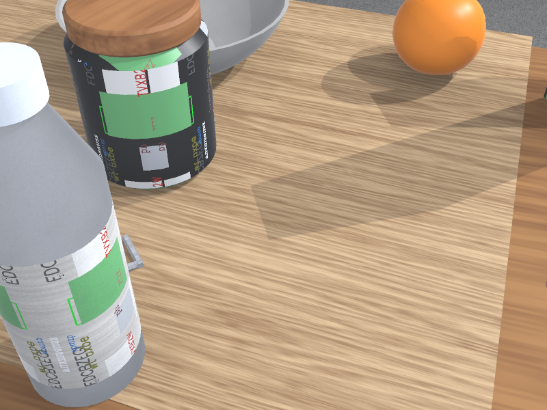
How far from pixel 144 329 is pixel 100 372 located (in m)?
0.045

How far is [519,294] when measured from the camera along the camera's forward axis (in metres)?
0.328

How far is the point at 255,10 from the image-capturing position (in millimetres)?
525

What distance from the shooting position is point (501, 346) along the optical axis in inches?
11.98

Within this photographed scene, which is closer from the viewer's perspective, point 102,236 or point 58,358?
point 102,236

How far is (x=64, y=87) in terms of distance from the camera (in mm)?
478

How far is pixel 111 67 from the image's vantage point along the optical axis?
32.8cm

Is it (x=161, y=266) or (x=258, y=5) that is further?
(x=258, y=5)

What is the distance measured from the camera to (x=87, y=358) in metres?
0.259

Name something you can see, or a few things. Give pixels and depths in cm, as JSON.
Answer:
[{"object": "jar", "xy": [143, 87], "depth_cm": 33.5}]

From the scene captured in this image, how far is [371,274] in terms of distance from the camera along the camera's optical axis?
1.109ft

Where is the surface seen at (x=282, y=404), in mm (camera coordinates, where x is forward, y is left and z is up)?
(281, -4, -89)

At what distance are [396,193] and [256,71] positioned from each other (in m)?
0.170

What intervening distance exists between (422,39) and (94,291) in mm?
314

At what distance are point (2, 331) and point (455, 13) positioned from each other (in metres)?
0.354

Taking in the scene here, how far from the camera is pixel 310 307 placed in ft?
1.055

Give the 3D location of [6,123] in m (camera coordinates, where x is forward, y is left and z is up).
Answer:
(0.194, 0.082, 0.025)
